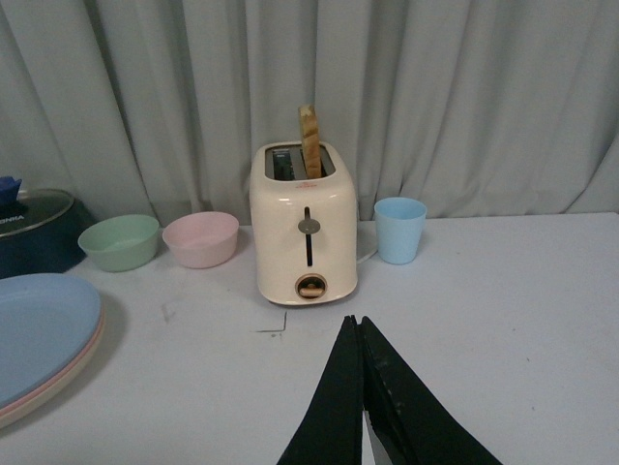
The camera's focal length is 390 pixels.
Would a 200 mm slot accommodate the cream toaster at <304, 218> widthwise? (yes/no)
Yes.
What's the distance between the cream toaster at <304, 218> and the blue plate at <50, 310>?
Approx. 356 mm.
